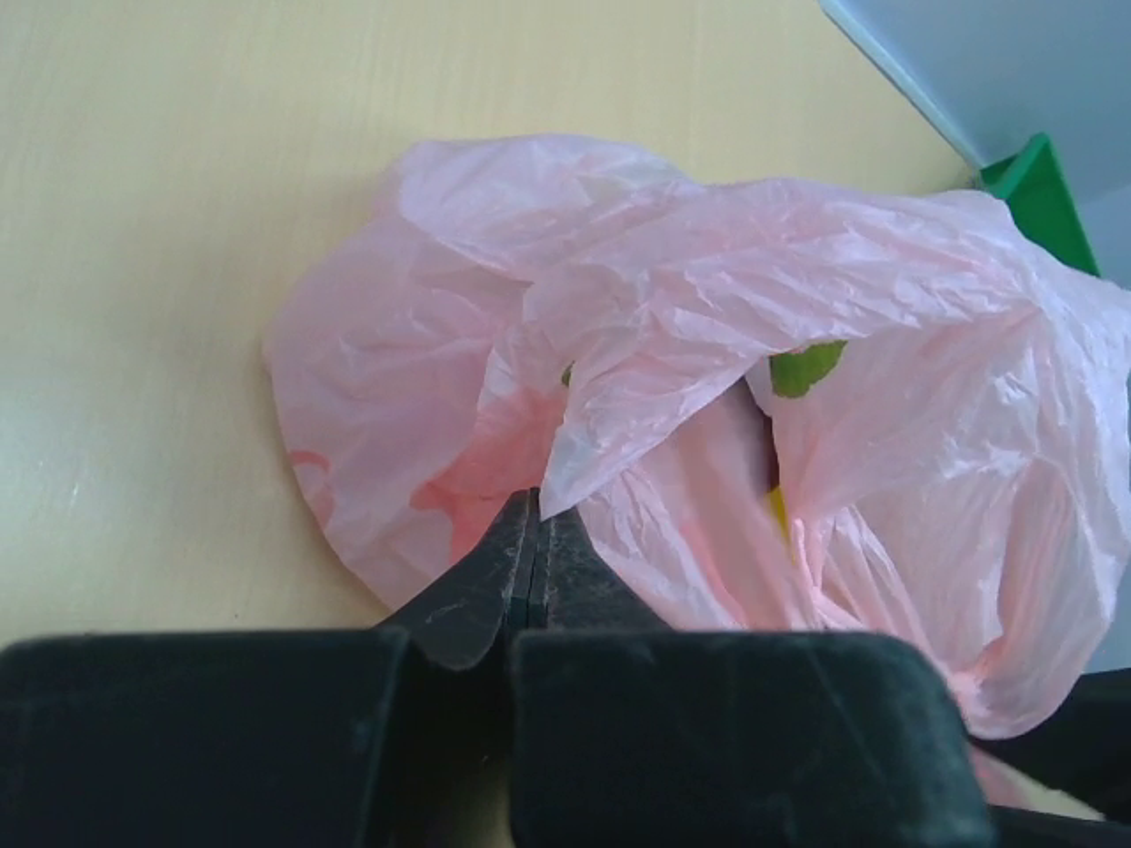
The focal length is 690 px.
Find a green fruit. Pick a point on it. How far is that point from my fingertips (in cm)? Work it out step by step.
Where the fingertips would meet: at (543, 509), depth ~ 14.9 cm
Green fruit: at (804, 368), depth ~ 18.5 cm
Ahead = object depth - fingertip depth = 18.5 - 14.9 = 3.6 cm
Right of the fingertips ~ 6.9 cm
Down from the fingertips ~ -3.4 cm
Total distance = sqrt(ahead**2 + right**2 + down**2) = sqrt(3.6**2 + 6.9**2 + (-3.4)**2) = 8.5 cm
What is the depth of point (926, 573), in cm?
19.2
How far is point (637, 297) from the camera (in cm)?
14.7
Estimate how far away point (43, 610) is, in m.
0.188
